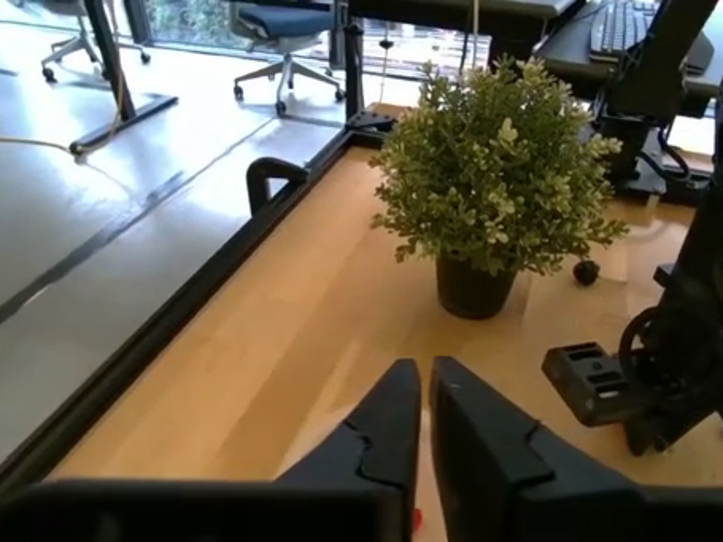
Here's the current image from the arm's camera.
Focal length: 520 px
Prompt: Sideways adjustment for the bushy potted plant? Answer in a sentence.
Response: It comes to 2.6 inches to the right.

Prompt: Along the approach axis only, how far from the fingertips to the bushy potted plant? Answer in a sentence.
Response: The bushy potted plant is 9.6 inches ahead.

